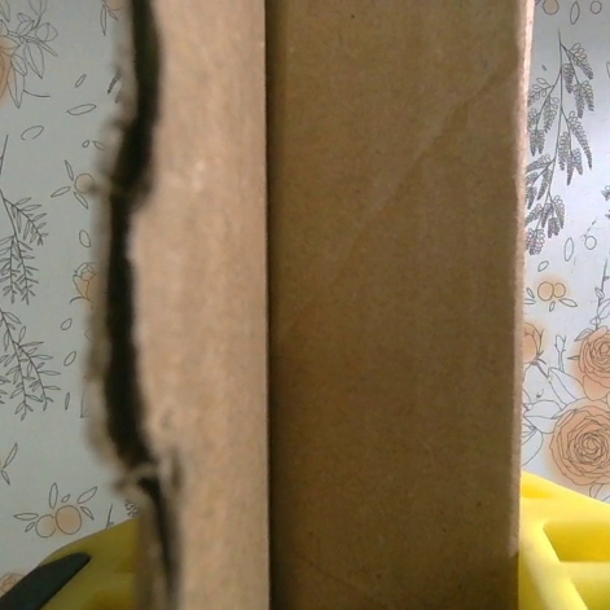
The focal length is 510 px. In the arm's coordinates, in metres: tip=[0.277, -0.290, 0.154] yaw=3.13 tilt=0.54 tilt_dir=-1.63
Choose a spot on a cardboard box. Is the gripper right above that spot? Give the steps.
Cardboard box: at (396, 97)
Where the gripper would land: (383, 496)
Error right in the picture ≈ 0.001 m
Error up in the picture ≈ 0.057 m
Picture right, in the arm's axes = (cos(yaw), sin(yaw)) = (cos(3.13), sin(3.13)) = (-1.000, 0.012)
Picture up, in the arm's axes = (-sin(yaw), cos(yaw)) = (-0.012, -1.000)
Move = error right · picture right + error up · picture up = 0.001 · (-1.000, 0.012) + 0.057 · (-0.012, -1.000) = (-0.002, -0.057) m
New position = tip + move = (0.277, -0.290) + (-0.002, -0.057) = (0.275, -0.347) m
Distance to move = √((-0.002)² + (-0.057)²) = 0.057 m
Lined up (within 0.02 m)? 0.057 ≥ 0.02, so no
